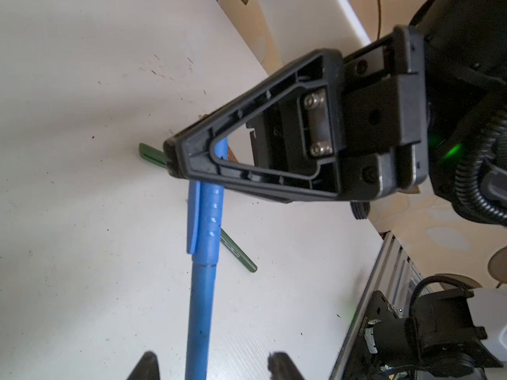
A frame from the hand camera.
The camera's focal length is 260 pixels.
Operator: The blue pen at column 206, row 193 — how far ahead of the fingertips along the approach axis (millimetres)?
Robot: approximately 46 millimetres
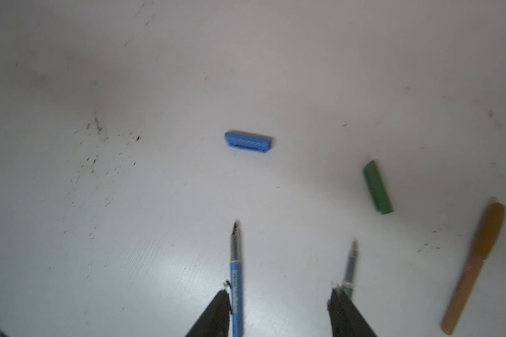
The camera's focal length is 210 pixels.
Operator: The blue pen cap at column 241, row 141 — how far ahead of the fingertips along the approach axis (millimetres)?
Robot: approximately 190 millimetres
